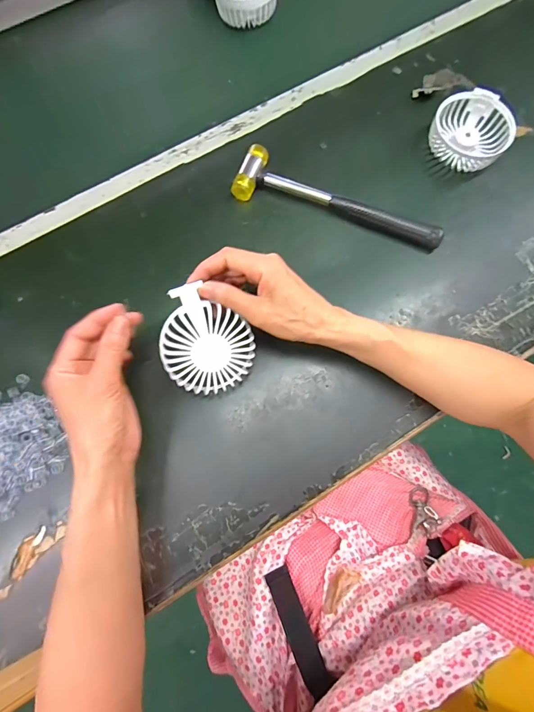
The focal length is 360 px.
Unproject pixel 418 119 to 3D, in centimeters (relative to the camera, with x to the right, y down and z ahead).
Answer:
(19.0, -29.8, 44.9)

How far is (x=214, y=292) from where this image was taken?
0.319 meters

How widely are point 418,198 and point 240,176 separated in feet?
0.705

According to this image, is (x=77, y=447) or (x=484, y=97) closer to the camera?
(x=77, y=447)

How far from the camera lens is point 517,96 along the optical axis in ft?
1.518

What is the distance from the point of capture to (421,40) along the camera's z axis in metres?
0.492

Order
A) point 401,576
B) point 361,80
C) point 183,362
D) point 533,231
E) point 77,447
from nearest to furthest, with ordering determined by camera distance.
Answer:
point 77,447 < point 183,362 < point 401,576 < point 533,231 < point 361,80

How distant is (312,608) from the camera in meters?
0.360

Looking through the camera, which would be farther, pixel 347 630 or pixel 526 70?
pixel 526 70

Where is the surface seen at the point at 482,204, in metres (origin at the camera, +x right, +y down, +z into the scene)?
(0.256, -0.181, 0.423)

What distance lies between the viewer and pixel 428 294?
39.1 cm

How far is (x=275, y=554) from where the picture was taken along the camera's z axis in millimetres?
383

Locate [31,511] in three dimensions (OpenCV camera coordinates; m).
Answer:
(-0.220, 0.146, 0.334)

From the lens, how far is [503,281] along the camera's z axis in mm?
395

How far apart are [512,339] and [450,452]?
0.716m

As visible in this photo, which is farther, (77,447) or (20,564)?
(20,564)

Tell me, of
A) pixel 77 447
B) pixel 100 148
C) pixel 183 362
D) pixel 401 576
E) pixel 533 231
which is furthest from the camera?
pixel 100 148

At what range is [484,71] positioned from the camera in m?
0.470

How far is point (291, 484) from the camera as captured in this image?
346mm

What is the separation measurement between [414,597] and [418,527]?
0.222 feet

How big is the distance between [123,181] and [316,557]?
48.5 centimetres

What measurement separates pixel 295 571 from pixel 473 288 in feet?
1.189

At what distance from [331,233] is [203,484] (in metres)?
0.303
